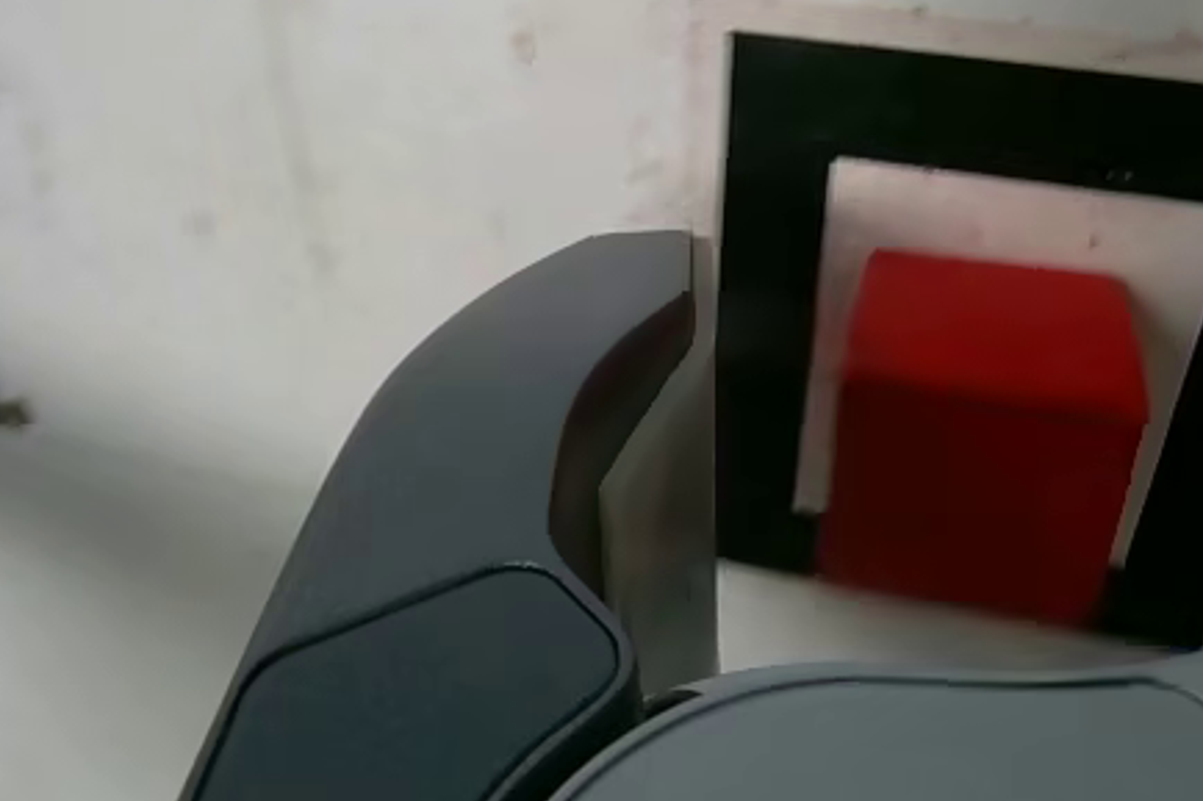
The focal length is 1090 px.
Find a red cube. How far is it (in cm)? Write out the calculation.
Location: (993, 408)
Opposite edges: (839, 406), (1136, 459)
Size in pixels = sqrt((1136 - 839)**2 + (459 - 406)**2) = 302 px
True size ~ 3.8 cm
Distance from the camera = focal length * true size / size in pixels = 1090 * 3.8 / 302 = 13.7 cm
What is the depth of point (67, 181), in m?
0.211
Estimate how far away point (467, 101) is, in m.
0.181
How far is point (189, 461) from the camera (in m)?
0.244
